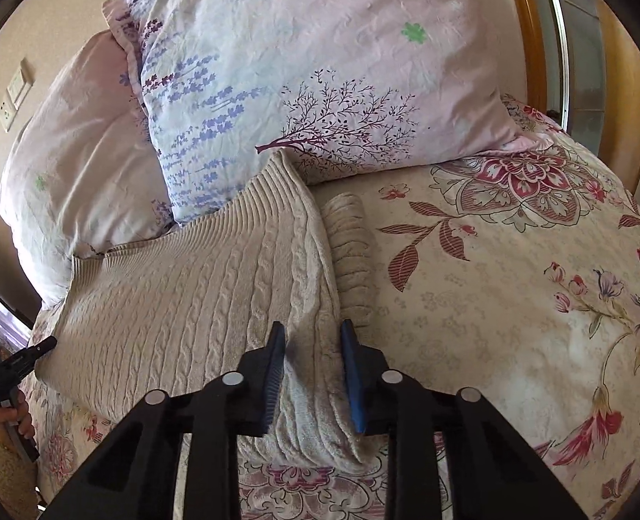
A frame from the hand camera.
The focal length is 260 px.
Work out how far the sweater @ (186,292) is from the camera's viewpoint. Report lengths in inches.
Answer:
7.1 inches
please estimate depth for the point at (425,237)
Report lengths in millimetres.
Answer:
176 millimetres
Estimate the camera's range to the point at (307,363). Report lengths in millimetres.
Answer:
110 millimetres
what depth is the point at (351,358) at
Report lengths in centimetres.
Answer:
9.2 centimetres
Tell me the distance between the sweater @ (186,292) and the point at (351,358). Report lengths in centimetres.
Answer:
14.5 centimetres
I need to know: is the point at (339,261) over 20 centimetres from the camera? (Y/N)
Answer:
N
